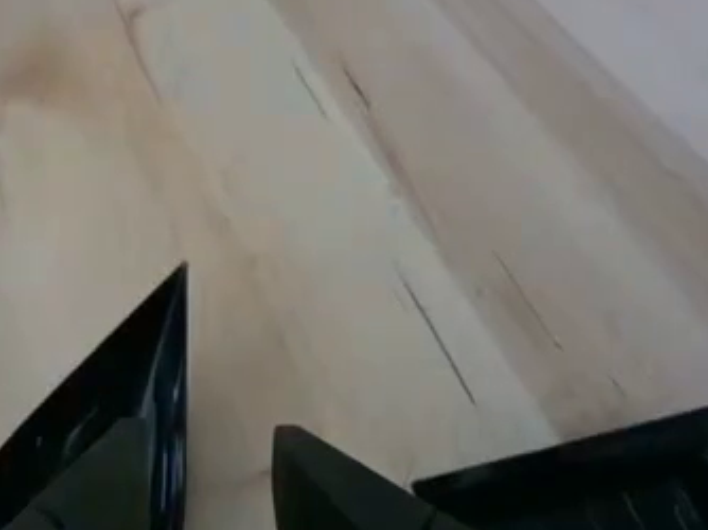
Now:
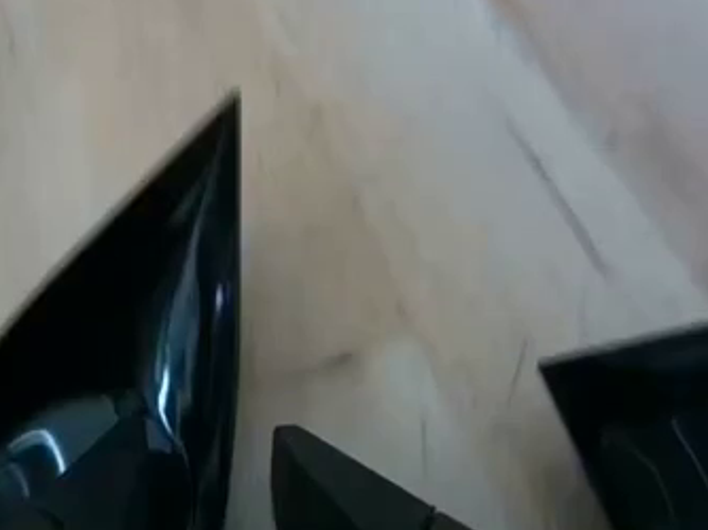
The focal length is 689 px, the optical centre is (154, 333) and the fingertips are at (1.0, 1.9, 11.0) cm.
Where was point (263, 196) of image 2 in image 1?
[207, 330]
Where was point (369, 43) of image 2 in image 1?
[294, 204]
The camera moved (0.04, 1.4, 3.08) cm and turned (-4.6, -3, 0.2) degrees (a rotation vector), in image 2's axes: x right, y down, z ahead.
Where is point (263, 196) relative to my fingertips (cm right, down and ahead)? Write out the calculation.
Match in image 1: (207, 330)
Lens distortion: small
Corrected for the turn = (207, 330) rotated by (4.6, 3, -0.2) degrees = (244, 274)
Disparity in y = 274 − 196 = 78 px
Pixels from centre = 274 − 333 = -59 px
Depth = (focal length × move down − pixels from centre × move ahead) ÷ disparity = (689 × 1.4 − (-59) × 3.08) ÷ 78 = (964.6 − (-181.72)) ÷ 78 = 1146.32 ÷ 78 = 14.7 cm
Right of the camera = (x − centre x) × depth ÷ focal length = (263 − 154) × 14.7 ÷ 689 = 2.3 cm
Down from the camera = (y − centre y) × depth ÷ focal length = (196 − 333) × 14.7 ÷ 689 = -2.9 cm
Offset = (right, down, depth) − fingertips = (2.3, -2.9, 14.7) − (1.0, 1.9, 11.0) = (1.3, -4.8, 3.7) cm
Would the fingertips close on that exact spot? no
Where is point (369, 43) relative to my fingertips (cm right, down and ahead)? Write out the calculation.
Match in image 1: (294, 204)
Lens distortion: small
Corrected for the turn = (294, 204) rotated by (4.6, 3, -0.2) degrees = (334, 143)
Disparity in y = 143 − 43 = 100 px
Pixels from centre = 143 − 333 = -190 px
Depth = (focal length × move down − pixels from centre × move ahead) ÷ disparity = (689 × 1.4 − (-190) × 3.08) ÷ 100 = (964.6 − (-585.2)) ÷ 100 = 1549.8 ÷ 100 = 15.5 cm
Right of the camera = (x − centre x) × depth ÷ focal length = (369 − 154) × 15.5 ÷ 689 = 4.8 cm
Down from the camera = (y − centre y) × depth ÷ focal length = (43 − 333) × 15.5 ÷ 689 = -6.5 cm
Offset = (right, down, depth) − fingertips = (4.8, -6.5, 15.5) − (1.0, 1.9, 11.0) = (3.8, -8.4, 4.5) cm
Would the fingertips close on that exact spot? no
